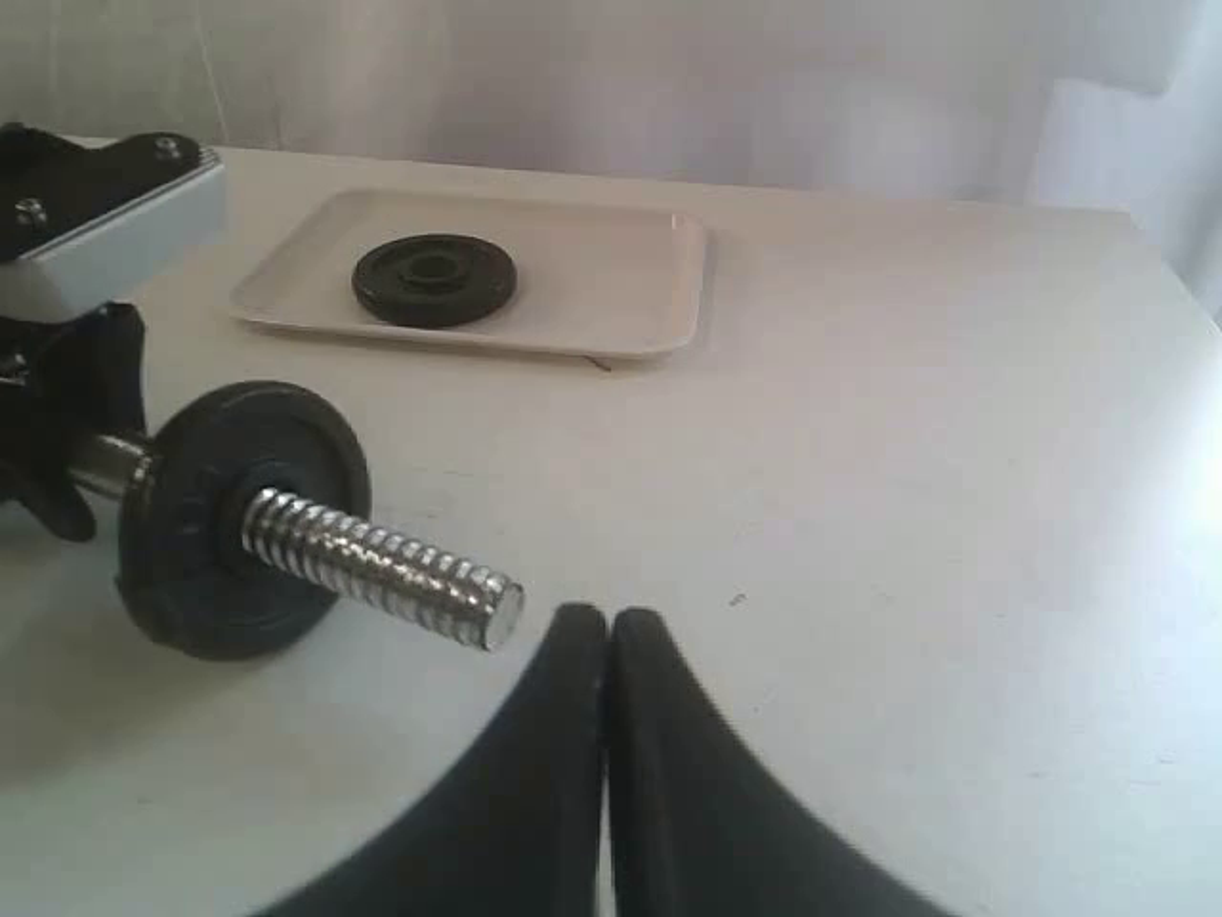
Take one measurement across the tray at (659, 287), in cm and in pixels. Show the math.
Real span ≈ 26.2 cm
Edge pixels: (267, 257), (702, 289)
Span in the image = √((702 - 267)² + (289 - 257)²) = 436 px
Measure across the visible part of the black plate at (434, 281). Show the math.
Real span ≈ 9.1 cm
Edge pixels: (352, 280), (516, 280)
Span in the image = 516 - 352 = 164 px
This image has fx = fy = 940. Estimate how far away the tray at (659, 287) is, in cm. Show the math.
Distance = focal length × real span / span in the image = 940 × 26.2 / 436 = 56.5 cm
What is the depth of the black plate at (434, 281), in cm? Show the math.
Distance = focal length × real span / span in the image = 940 × 9.1 / 164 = 52.2 cm
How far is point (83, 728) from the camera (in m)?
0.30
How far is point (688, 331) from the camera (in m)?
0.51
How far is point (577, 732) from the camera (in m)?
0.09
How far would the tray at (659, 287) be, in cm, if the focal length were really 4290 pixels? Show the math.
Distance = focal length × real span / span in the image = 4290 × 26.2 / 436 = 257.8 cm
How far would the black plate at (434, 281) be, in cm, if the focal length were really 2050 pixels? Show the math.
Distance = focal length × real span / span in the image = 2050 × 9.1 / 164 = 113.8 cm
